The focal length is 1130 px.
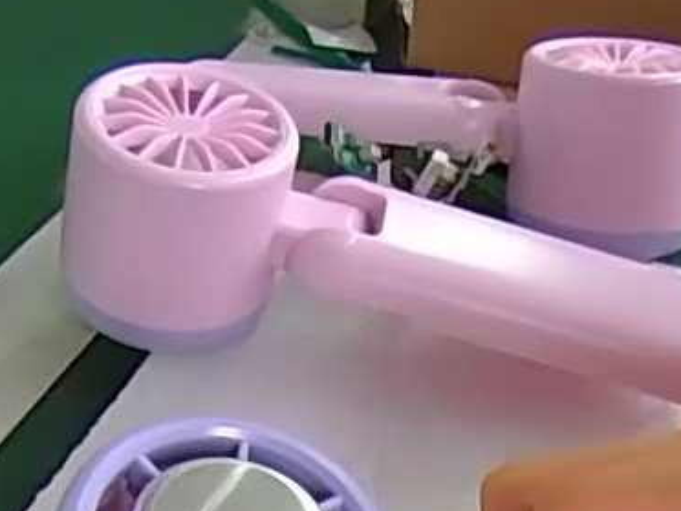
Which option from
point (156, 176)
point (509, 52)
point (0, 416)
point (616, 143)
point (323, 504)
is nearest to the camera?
point (323, 504)

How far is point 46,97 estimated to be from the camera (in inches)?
40.36

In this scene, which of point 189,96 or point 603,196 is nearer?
point 189,96

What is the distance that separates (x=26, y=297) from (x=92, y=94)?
73 mm

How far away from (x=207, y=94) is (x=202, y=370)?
71mm

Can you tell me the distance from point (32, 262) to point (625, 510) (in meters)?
0.20

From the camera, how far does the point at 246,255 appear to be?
27.3cm

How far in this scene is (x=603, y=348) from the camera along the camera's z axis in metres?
0.28

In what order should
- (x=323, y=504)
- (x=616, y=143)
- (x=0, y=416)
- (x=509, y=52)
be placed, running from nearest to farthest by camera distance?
(x=323, y=504), (x=0, y=416), (x=616, y=143), (x=509, y=52)

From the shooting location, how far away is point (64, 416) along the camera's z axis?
283mm

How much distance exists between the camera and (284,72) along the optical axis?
36.6 cm

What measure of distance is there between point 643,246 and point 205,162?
0.444ft

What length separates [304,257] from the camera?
0.28m

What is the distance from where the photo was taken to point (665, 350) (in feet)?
0.92

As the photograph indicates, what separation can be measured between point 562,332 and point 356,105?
107mm

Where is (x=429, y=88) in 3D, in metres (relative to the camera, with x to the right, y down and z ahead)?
(0.028, -0.052, 0.355)

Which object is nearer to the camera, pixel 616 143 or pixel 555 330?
pixel 555 330

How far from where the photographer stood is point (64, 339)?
1.017 ft

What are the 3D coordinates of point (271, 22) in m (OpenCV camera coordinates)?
(-0.028, -0.094, 0.456)

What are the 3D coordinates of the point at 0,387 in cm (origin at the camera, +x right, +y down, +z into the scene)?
(-8.9, 3.4, 29.1)

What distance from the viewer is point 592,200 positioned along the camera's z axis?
323 millimetres

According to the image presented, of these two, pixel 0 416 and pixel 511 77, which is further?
pixel 511 77

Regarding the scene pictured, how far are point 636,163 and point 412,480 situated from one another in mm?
115
